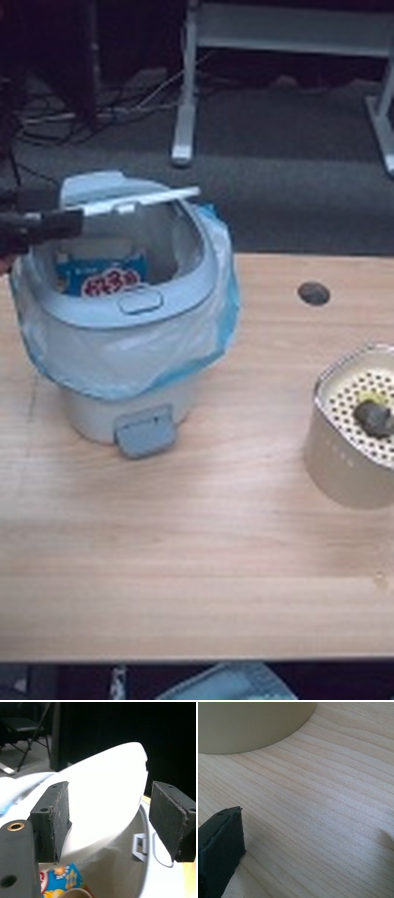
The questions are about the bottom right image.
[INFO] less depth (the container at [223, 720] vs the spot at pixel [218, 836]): the spot at pixel [218, 836]
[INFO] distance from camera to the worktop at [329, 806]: 113 millimetres
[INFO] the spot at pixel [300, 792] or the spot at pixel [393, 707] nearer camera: the spot at pixel [300, 792]
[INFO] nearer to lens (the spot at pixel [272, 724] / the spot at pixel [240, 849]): the spot at pixel [240, 849]
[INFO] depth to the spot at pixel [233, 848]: 77 millimetres
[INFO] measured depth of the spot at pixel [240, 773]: 127 millimetres
